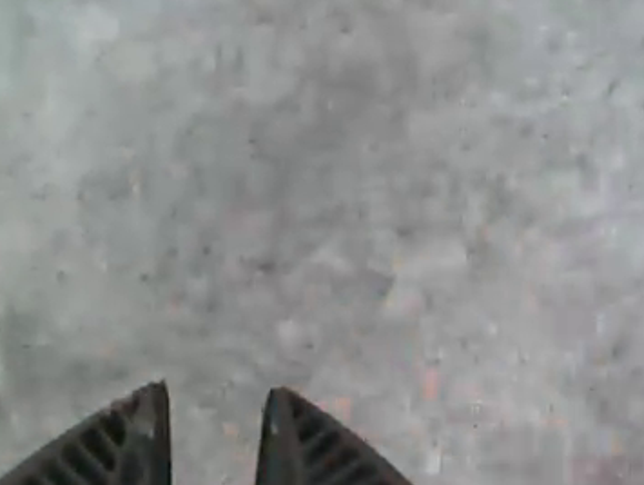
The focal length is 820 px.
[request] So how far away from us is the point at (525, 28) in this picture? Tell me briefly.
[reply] 28.9 cm from the camera.
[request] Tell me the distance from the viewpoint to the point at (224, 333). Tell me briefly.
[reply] About 24.8 cm.
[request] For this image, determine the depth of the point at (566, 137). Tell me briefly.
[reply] Estimated at 29.1 cm.
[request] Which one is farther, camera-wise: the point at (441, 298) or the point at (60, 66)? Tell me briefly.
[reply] It's the point at (441, 298).
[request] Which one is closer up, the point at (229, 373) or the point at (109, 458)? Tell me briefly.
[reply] The point at (109, 458).
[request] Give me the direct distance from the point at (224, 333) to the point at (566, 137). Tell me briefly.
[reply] Somewhere around 13.4 cm.
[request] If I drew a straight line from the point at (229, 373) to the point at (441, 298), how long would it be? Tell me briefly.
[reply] approx 7.4 cm
